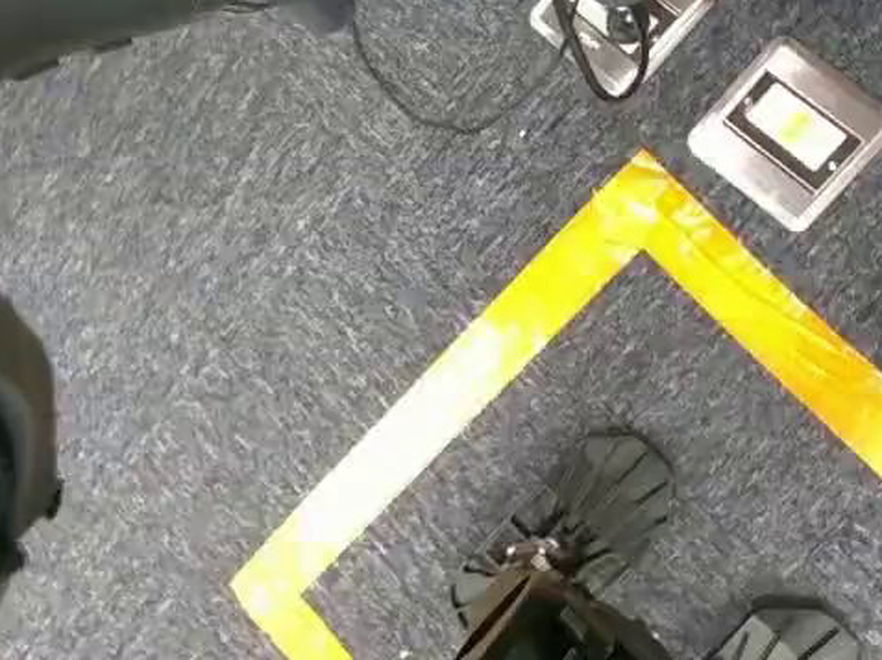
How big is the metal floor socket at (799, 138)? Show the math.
Actual span ≈ 11.6 cm
Endpoints: (732, 85), (851, 179)
Span in pixels = √((851 - 732)² + (179 - 85)²) = 152 px
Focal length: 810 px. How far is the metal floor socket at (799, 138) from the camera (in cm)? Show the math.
Distance = focal length × actual span / span in pixels = 810 × 11.6 / 152 = 61.8 cm
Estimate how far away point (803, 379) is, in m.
0.623
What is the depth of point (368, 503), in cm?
72.3
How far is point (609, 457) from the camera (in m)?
0.657
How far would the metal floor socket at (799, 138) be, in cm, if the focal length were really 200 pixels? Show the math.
Distance = focal length × actual span / span in pixels = 200 × 11.6 / 152 = 15.3 cm
